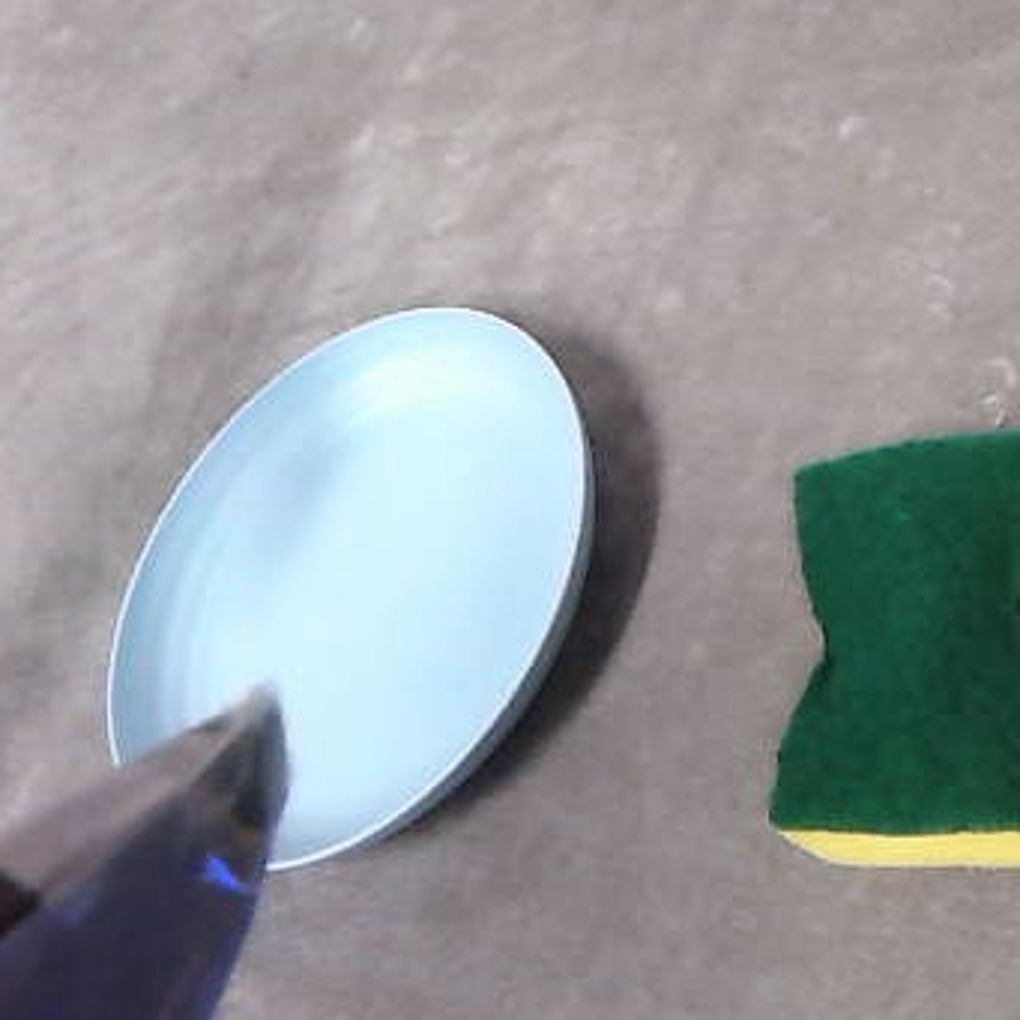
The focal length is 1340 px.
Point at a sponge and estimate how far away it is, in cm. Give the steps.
Location: (919, 737)
Opposite edges: (918, 441), (918, 865)
Span in the image = 865 - 441 = 424 px
Real span ≈ 10.3 cm
Distance = focal length × real span / span in the image = 1340 × 10.3 / 424 = 32.6 cm
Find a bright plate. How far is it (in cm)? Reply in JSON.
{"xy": [369, 551], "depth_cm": 47.5}
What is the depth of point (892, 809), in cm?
30.5
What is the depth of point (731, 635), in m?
0.390
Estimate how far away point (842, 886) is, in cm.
33.8
